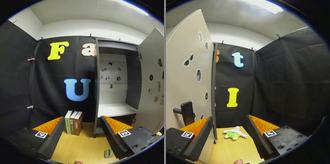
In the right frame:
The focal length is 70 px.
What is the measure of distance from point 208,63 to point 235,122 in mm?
1145

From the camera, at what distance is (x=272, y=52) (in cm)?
90.5

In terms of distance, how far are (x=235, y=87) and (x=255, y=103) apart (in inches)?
17.31

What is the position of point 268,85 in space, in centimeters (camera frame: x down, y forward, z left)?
(4.5, 97.4, -28.4)

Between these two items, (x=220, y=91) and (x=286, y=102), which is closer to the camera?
(x=286, y=102)

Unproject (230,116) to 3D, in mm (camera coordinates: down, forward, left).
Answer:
(614, 1005, 248)

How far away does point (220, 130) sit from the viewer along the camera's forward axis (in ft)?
2.19

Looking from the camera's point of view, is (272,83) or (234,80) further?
(234,80)

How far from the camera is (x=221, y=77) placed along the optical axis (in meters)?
0.96

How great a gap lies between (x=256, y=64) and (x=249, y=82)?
15.23 inches

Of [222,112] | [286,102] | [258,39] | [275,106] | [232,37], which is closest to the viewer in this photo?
[286,102]

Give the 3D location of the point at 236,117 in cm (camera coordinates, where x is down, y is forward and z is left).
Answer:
(66.2, 106.3, 15.8)

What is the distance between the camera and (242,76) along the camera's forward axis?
1.14 metres

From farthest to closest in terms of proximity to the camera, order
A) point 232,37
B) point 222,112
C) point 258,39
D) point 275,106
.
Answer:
point 258,39 → point 232,37 → point 222,112 → point 275,106

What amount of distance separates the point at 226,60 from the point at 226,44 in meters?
0.34

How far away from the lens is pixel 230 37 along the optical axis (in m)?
1.10

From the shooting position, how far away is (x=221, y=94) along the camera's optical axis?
0.94 meters

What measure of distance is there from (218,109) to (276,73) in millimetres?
955

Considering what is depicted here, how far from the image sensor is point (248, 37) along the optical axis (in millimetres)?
1337

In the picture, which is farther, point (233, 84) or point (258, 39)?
point (258, 39)

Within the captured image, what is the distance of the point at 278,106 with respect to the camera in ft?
2.54

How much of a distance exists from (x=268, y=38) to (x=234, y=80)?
1827mm

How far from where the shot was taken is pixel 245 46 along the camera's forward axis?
4.110 feet
